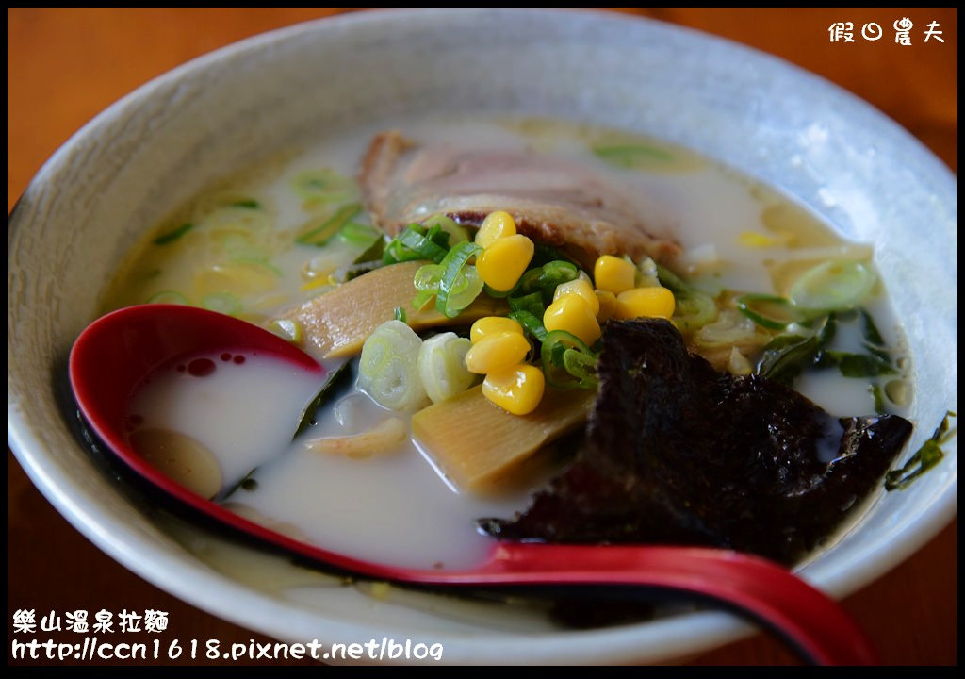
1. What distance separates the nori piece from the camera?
about 0.221 metres
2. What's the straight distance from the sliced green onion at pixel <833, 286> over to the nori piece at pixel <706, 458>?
about 0.084 metres
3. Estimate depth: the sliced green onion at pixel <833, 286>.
about 0.288 metres
